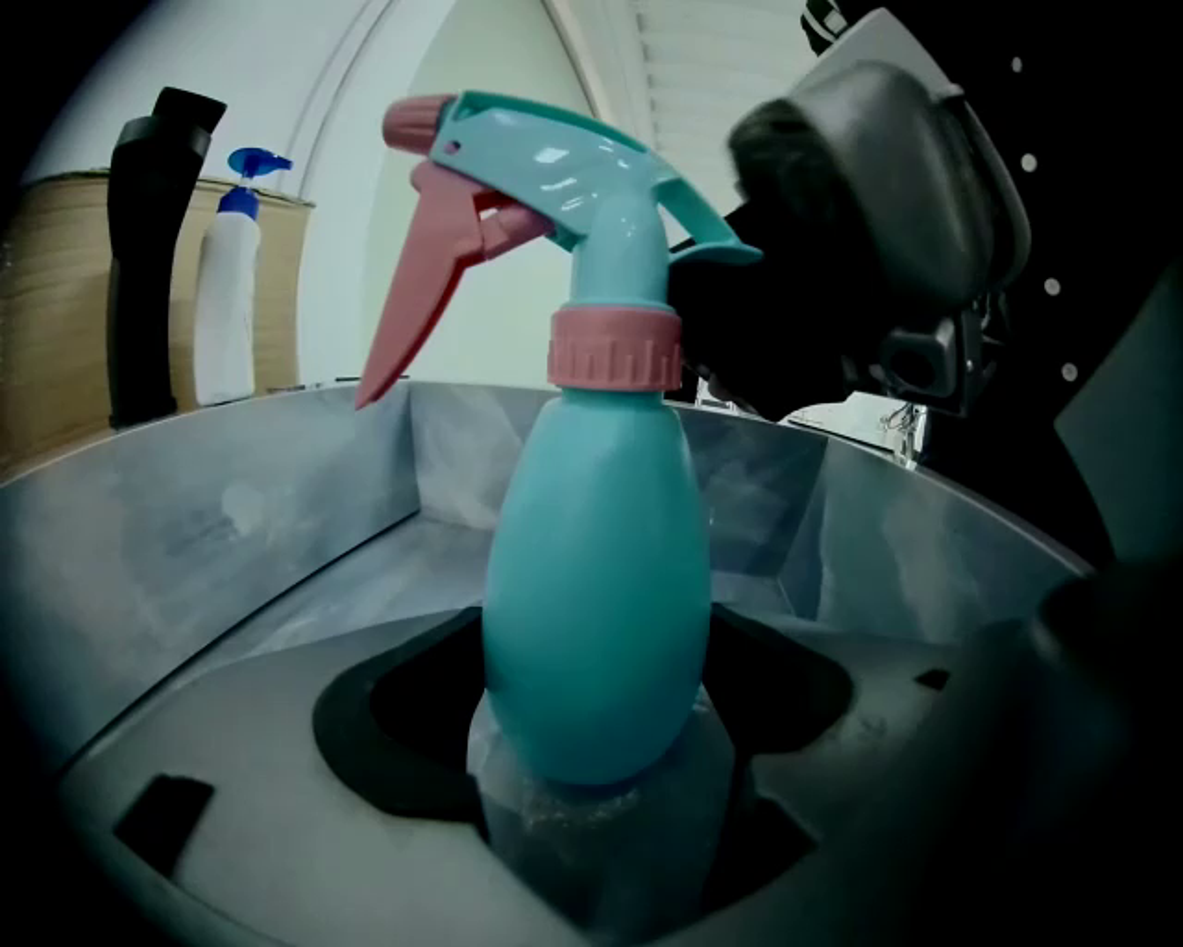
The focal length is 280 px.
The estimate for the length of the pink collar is three centimetres.
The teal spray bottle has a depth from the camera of six centimetres.
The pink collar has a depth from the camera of six centimetres.
